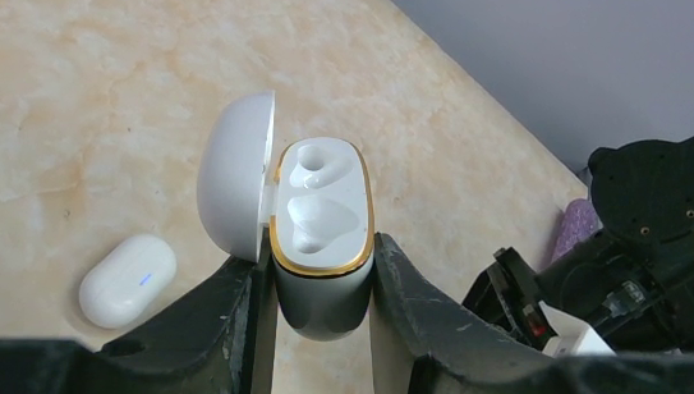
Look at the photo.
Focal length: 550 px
- Tell me which of the spot at pixel (x=320, y=4) and the spot at pixel (x=191, y=114) is more distant from the lens.
- As for the spot at pixel (x=320, y=4) and the spot at pixel (x=191, y=114), the farther away is the spot at pixel (x=320, y=4).
- Checking: how far is the spot at pixel (x=387, y=117) from my camera right now?
- Measured from the camera, the spot at pixel (x=387, y=117) is 61.1 centimeters away.
- between the spot at pixel (x=175, y=126) and the spot at pixel (x=663, y=53) which is further from camera
- From the camera's viewpoint, the farther of the spot at pixel (x=175, y=126) and the spot at pixel (x=663, y=53) is the spot at pixel (x=663, y=53).
- Is it more than 200 centimeters from the camera to the spot at pixel (x=571, y=174)? Yes or no?
- no
- Find the depth of the spot at pixel (x=519, y=26).
- The distance between the lens and the spot at pixel (x=519, y=26) is 78.2 centimeters.
